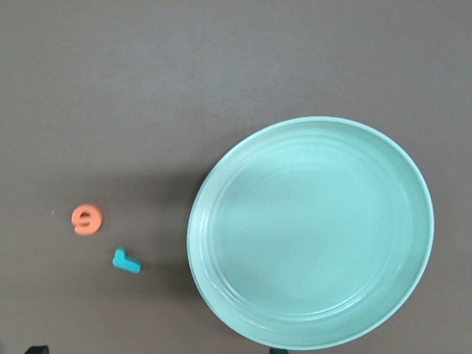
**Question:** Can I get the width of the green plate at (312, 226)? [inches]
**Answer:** 7.8 in

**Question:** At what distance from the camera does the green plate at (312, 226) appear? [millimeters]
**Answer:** 322 mm

